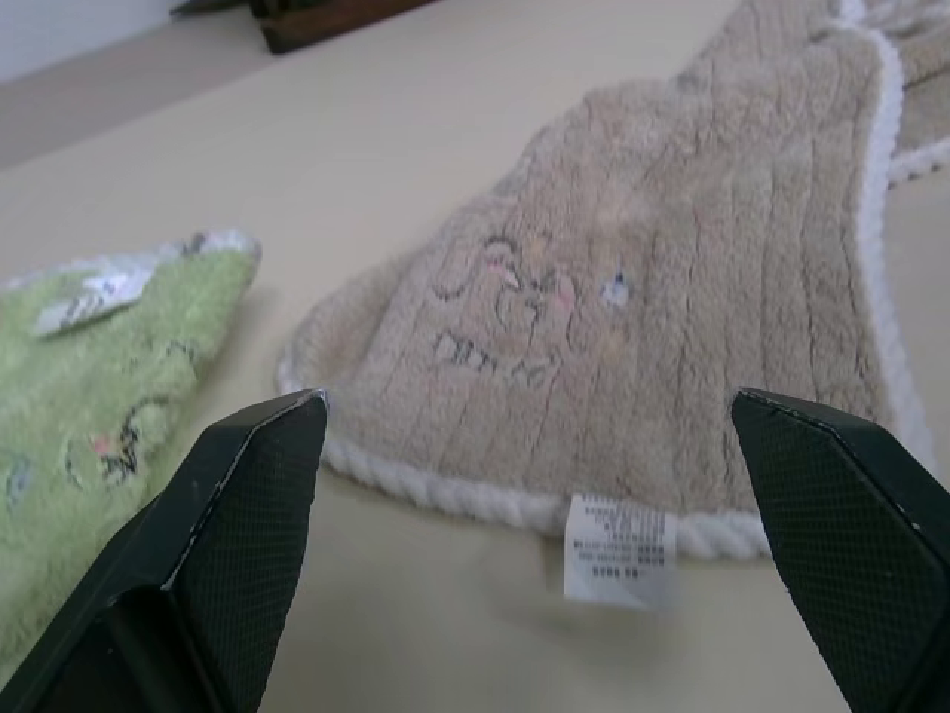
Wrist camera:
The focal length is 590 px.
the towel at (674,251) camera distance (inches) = 7.5
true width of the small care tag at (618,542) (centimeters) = 2.4
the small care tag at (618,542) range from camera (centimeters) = 13.4
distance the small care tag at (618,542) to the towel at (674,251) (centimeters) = 10.1
